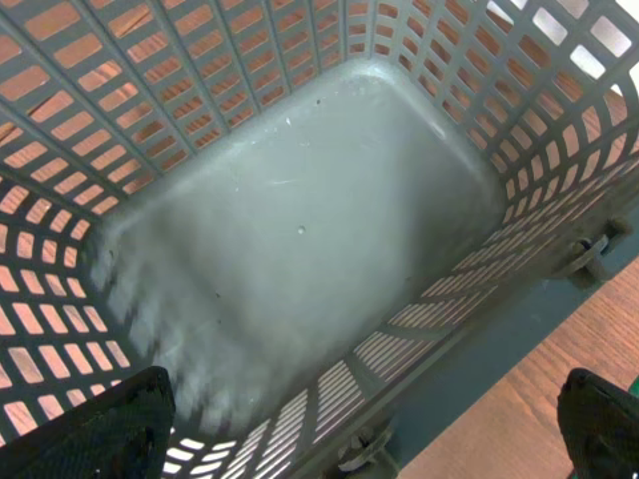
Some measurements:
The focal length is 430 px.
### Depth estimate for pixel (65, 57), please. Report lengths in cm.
28.3 cm

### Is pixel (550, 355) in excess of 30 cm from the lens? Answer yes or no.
yes

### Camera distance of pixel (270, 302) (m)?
0.392 m

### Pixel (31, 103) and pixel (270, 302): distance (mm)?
223 mm

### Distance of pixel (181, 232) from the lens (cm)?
41.2 cm

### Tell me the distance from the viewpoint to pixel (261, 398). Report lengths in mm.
375 mm

